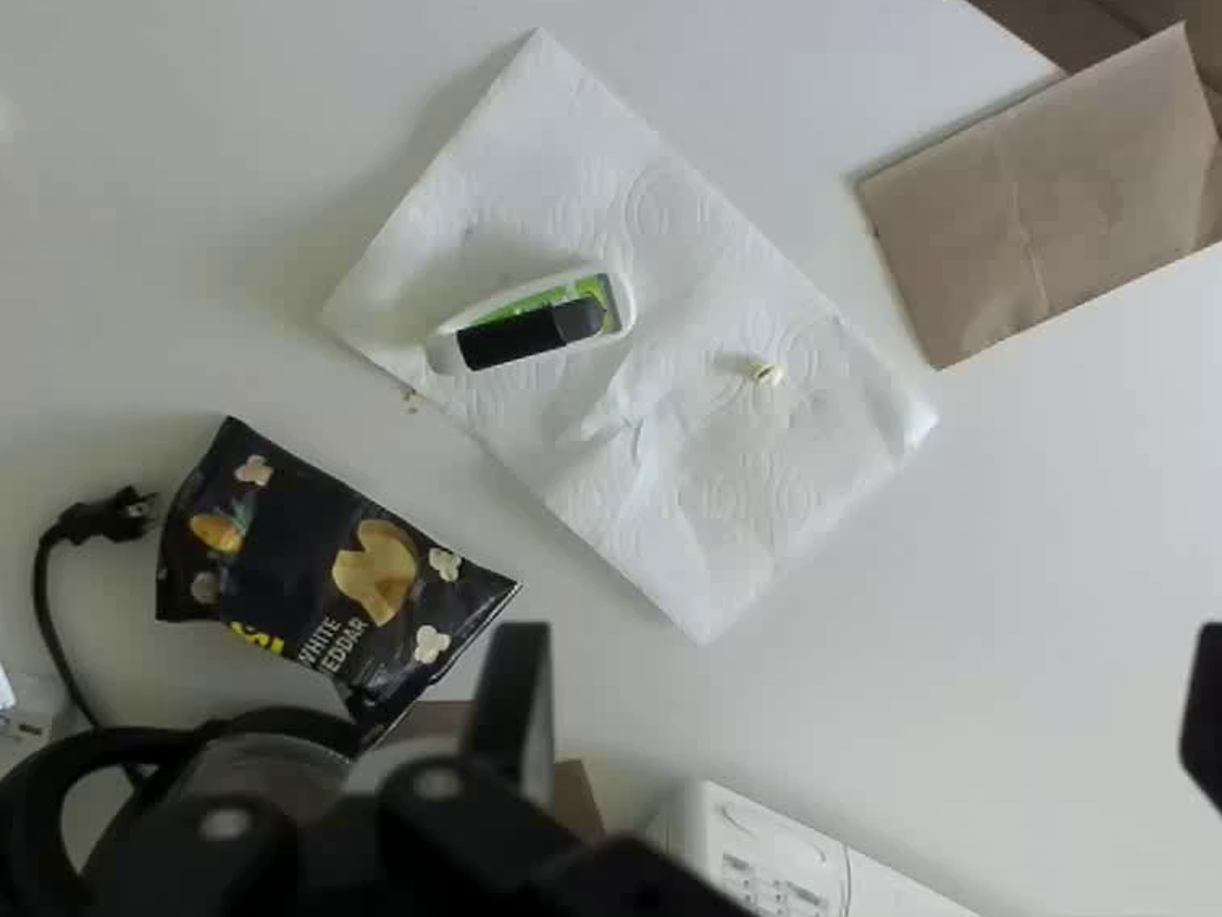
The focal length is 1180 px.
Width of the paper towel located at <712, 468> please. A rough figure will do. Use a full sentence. The paper towel located at <712, 468> is approximately 180 mm in width.
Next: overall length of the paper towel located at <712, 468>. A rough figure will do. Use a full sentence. From one end to the other, the paper towel located at <712, 468> is roughly 280 mm.
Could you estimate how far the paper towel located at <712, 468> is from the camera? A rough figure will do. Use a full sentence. The picture puts the paper towel located at <712, 468> at a depth of 632 mm.
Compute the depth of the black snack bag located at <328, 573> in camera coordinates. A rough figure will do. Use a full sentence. The black snack bag located at <328, 573> has a depth from the camera of 613 mm.
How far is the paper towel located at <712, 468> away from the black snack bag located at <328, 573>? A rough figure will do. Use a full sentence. The vector from the paper towel located at <712, 468> to the black snack bag located at <328, 573> has a length of 208 mm.
